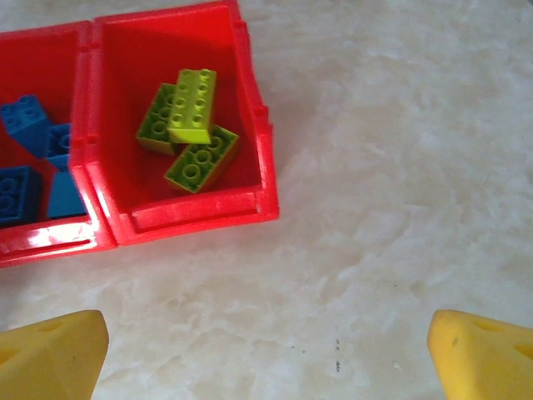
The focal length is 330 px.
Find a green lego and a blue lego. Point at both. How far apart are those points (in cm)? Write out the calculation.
Green lego: pixel (189, 121), depth ≈ 25.8 cm
Blue lego: pixel (27, 122), depth ≈ 26.8 cm
Difference in the image plane ≈ 13.7 cm
Depth difference = 26.8 − 25.8 = 1.0 cm
Straight-line distance = √(difference in the image plane² + depth difference²) = √(13.7² + 1.0²) = 13.7 cm
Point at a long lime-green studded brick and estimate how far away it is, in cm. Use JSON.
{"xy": [152, 135], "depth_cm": 29.1}
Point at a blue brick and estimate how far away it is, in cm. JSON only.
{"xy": [65, 203], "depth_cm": 24.4}
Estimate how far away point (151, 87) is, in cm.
31.1
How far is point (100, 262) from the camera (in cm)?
26.2
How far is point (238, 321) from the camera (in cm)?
24.1
